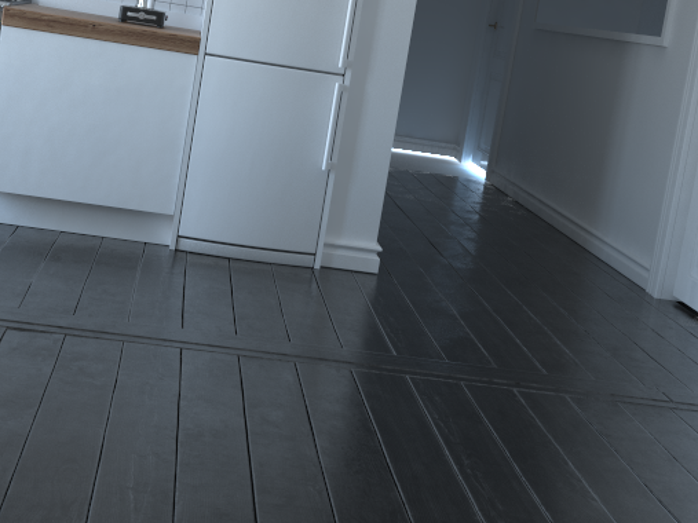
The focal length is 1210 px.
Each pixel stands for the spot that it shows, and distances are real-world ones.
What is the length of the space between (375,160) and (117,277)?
1258mm

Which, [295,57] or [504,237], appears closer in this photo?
[295,57]

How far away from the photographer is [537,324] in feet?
15.7

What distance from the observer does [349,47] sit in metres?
4.93

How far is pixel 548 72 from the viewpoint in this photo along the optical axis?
7748 mm

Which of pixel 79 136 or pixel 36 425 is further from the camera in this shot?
pixel 79 136

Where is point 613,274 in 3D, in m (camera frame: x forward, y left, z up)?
(6.04, -1.30, -0.06)

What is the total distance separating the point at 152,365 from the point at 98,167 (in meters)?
1.59

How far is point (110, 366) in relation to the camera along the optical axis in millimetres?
3447

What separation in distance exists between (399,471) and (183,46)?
238 cm

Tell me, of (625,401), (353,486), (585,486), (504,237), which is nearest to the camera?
(353,486)

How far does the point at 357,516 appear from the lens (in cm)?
274

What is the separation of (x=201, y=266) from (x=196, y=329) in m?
0.88

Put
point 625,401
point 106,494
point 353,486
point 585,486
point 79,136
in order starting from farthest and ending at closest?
point 79,136, point 625,401, point 585,486, point 353,486, point 106,494

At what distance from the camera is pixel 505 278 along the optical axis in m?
5.52

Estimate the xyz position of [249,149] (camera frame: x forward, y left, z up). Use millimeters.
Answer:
(4919, 404, 457)

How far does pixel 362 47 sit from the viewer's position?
4.98m

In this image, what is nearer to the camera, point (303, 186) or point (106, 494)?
point (106, 494)

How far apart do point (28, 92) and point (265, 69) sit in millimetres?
949

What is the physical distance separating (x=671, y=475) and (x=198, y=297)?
69.2 inches

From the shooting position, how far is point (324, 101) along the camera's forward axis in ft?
16.2

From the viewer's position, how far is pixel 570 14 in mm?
7366

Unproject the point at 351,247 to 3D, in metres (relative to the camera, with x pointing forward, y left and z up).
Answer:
(5.14, -0.01, 0.06)
